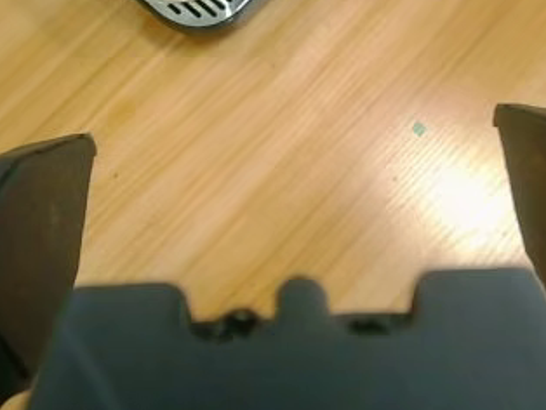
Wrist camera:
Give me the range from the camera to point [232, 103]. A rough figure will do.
About 11 inches

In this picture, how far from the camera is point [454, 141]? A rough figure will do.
About 12 inches

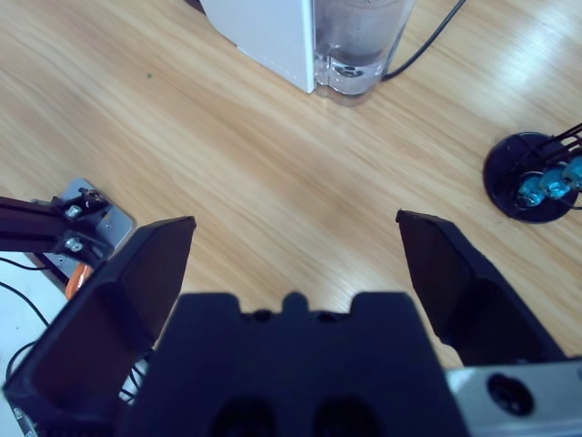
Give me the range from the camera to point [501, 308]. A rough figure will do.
About 3 inches

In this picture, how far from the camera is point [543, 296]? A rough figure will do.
About 12 inches

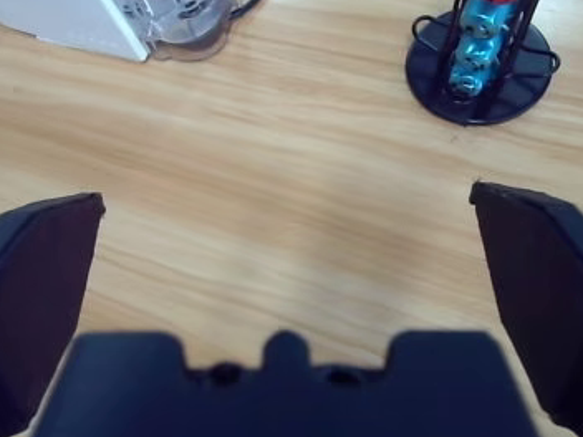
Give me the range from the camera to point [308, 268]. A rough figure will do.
About 14 inches

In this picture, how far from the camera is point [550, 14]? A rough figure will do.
About 16 inches

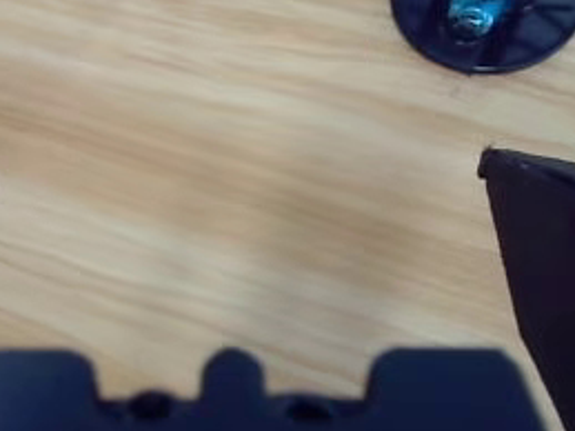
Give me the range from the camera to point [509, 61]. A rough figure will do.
About 15 inches

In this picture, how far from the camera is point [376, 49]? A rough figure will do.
About 16 inches

